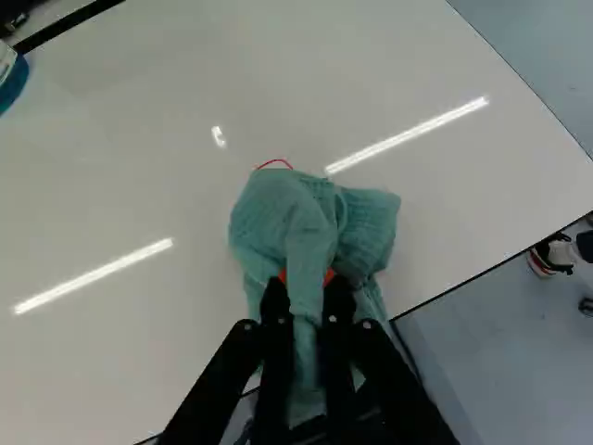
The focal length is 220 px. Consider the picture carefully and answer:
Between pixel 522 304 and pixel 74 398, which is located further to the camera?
pixel 522 304

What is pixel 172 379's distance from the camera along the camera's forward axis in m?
0.208

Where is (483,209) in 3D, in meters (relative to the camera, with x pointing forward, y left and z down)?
(0.225, -0.182, -0.021)

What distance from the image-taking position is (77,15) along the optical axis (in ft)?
1.131

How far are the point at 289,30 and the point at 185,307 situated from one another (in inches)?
14.80

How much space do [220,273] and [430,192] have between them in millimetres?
235

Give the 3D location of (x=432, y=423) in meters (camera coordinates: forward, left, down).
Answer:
(0.079, -0.046, 0.071)

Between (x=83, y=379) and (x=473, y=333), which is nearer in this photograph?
(x=83, y=379)

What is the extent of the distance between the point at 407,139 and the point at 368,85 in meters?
0.086

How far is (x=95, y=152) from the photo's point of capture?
0.277 meters

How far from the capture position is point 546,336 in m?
0.846

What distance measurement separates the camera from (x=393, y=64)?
0.904ft

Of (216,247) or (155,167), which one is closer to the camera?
(216,247)

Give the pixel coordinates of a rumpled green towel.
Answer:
(283, 217)

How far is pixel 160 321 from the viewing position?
0.728 ft

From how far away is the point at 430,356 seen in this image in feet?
2.827

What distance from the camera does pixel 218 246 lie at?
0.236m

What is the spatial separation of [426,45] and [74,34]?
54.1cm
